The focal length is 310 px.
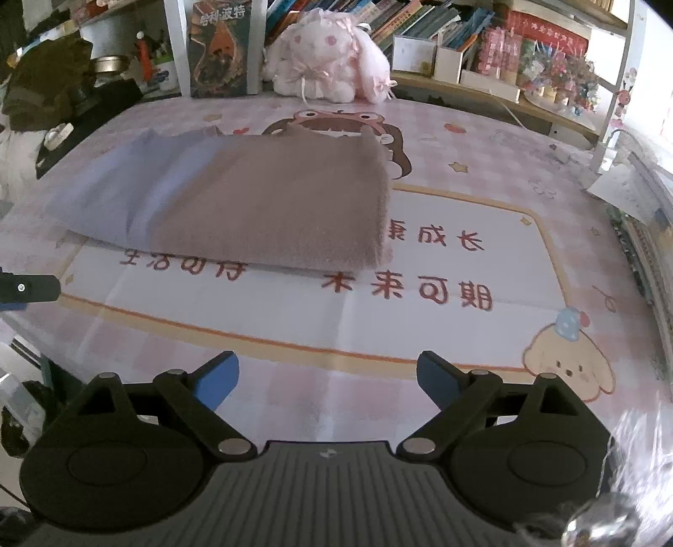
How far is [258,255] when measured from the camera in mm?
242

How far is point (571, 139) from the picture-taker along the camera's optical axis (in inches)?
24.68

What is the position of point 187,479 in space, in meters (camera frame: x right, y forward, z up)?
(-0.024, 0.044, -0.035)

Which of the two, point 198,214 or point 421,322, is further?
point 198,214

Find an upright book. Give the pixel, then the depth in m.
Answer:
(219, 46), 0.465 m

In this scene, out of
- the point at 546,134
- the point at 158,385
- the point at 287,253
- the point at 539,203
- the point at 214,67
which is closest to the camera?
the point at 158,385

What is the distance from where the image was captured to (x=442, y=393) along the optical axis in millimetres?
99

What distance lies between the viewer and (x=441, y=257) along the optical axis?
9.89 inches

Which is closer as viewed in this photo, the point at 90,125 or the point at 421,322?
the point at 421,322

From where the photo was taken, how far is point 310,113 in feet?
1.480

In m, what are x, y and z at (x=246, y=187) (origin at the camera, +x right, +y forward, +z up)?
(-0.078, 0.298, 0.093)

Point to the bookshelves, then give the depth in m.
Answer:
[504, 50], 0.423 m

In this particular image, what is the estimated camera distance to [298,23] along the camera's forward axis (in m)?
0.400

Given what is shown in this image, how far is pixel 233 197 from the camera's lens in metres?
0.286

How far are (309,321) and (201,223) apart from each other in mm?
136

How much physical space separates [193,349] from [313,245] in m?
0.121

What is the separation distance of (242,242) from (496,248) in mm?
227

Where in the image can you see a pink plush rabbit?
[328, 63]

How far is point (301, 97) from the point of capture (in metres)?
0.476

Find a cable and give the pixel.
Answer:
(621,131)

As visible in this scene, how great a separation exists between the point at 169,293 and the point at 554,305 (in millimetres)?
323
